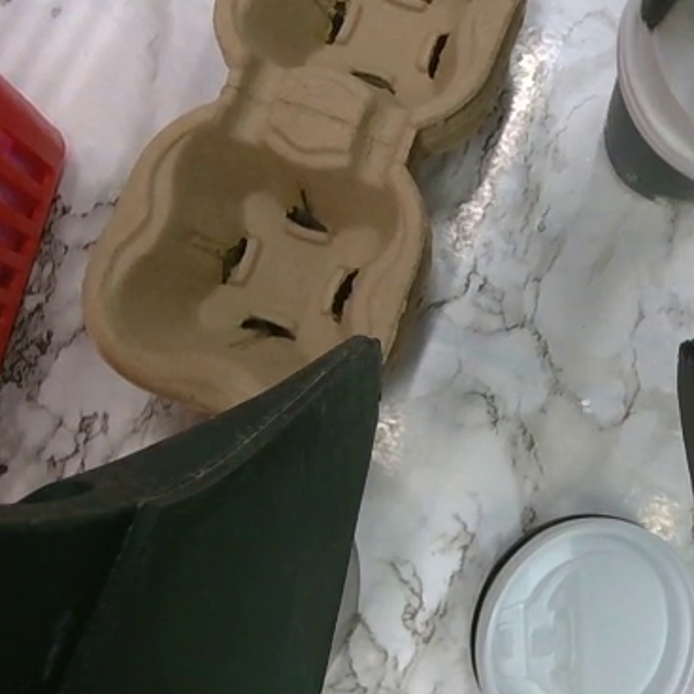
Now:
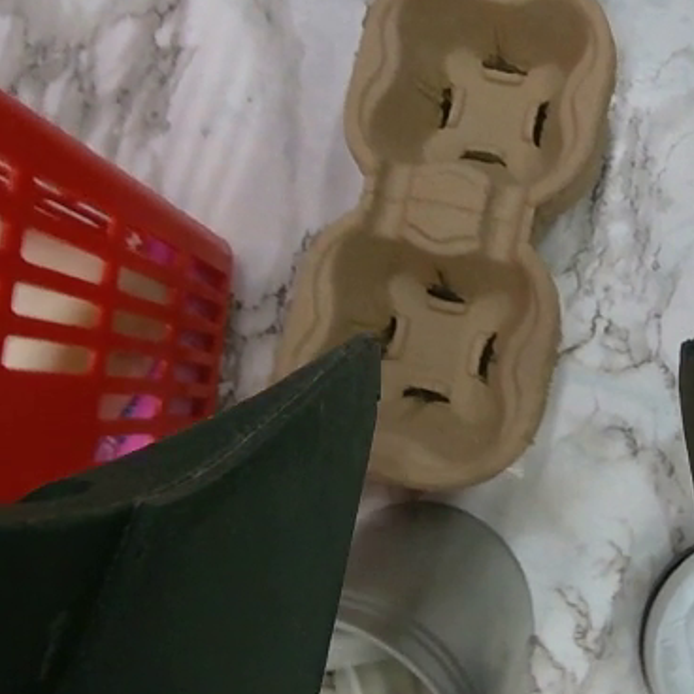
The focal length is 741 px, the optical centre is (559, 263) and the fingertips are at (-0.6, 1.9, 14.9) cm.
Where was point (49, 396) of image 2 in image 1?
out of view
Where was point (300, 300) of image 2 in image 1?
[131, 196]
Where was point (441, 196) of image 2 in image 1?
[314, 102]
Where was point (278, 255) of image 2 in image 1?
[121, 159]
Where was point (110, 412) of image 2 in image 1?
out of view
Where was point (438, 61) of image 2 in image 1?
out of view
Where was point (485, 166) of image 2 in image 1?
[370, 86]
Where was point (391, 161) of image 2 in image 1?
[263, 58]
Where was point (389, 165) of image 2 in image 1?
[260, 61]
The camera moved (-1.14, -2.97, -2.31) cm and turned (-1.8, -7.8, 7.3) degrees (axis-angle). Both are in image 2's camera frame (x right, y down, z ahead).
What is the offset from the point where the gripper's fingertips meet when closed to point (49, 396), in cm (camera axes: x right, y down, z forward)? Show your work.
In image 1: out of view, so can't triangulate
Depth by eye ≈ 22.0 cm
Right of the camera ≈ -15.3 cm
Down from the camera ≈ 4.0 cm
Offset = (right, down, depth) - fingertips = (-15.3, 4.0, 22.0) - (-0.6, 1.9, 14.9) = (-14.7, 2.1, 7.1) cm
Between the fingers? no
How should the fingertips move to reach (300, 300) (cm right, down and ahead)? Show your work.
In image 1: (131, 196)
Lens distortion: small
Corrected for the turn = (131, 196) rotated by (1.8, 7.8, -7.3) degrees = (249, 223)
Shift in y = 223 - 300 = -77 px
Pixels from centre = 223 - 263 = -40 px
Depth = (focal length · move down - pixels from centre · move ahead) / shift = (741 · (-2.97) - (-40) · (-2.31)) / (-77) = (-2200.77 - 92.4) / (-77) = -2293.17 / (-77) = 29.8 cm
Right of the camera = (x - centre x) · depth / focal length = (300 - 559) · 29.8 / 741 = -10.4 cm
Down from the camera = (y - centre y) · depth / focal length = (300 - 263) · 29.8 / 741 = 1.5 cm
Offset = (right, down, depth) - fingertips = (-10.4, 1.5, 29.8) - (-0.6, 1.9, 14.9) = (-9.8, -0.4, 14.9) cm
Between the fingers? no
